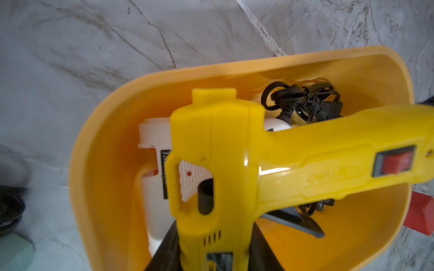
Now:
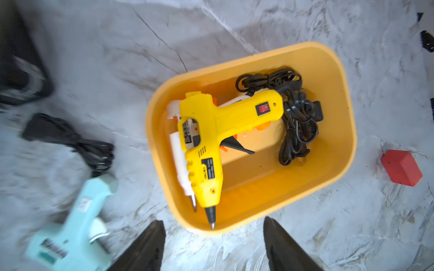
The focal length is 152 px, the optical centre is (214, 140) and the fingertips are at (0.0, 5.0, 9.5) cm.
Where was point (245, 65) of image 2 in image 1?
[280, 69]
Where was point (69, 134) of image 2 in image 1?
out of view
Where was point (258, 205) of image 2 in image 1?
out of view
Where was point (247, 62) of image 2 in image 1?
[283, 66]
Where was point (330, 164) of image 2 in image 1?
[367, 226]
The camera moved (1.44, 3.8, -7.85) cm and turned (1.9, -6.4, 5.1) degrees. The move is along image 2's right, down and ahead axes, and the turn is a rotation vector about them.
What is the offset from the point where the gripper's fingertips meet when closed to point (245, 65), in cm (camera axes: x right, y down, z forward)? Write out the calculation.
Same point in image 1: (280, 69)
Lens distortion: small
Without the rotation = (280, 69) rotated by (-1.9, 6.4, -5.1) degrees = (293, 65)
Disparity in x = 293 − 245 = 48 px
Pixels from centre = 293 − 214 = 79 px
Depth = (focal length × move right − pixels from centre × move ahead) ÷ disparity = (152 × 1.44 − 79 × (-7.85)) ÷ 48 = (218.88 − (-620.15)) ÷ 48 = 839.03 ÷ 48 = 17.5 cm
Right of the camera ≈ 3.6 cm
Down from the camera ≈ -8.1 cm
Offset = (right, down, depth) − fingertips = (3.6, -8.1, 17.5) − (0.0, 5.0, 9.5) = (3.6, -13.1, 8.0) cm
Between the fingers? no
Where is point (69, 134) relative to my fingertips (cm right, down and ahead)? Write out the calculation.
Same point in image 1: out of view, so can't triangulate
Depth ≈ 17.3 cm
Right of the camera = (x − centre x) × depth ÷ focal length = (69 − 214) × 17.3 ÷ 152 = -16.5 cm
Down from the camera = (y − centre y) × depth ÷ focal length = (134 − 140) × 17.3 ÷ 152 = -0.7 cm
Offset = (right, down, depth) − fingertips = (-16.5, -0.7, 17.3) − (0.0, 5.0, 9.5) = (-16.5, -5.7, 7.8) cm
Between the fingers? no
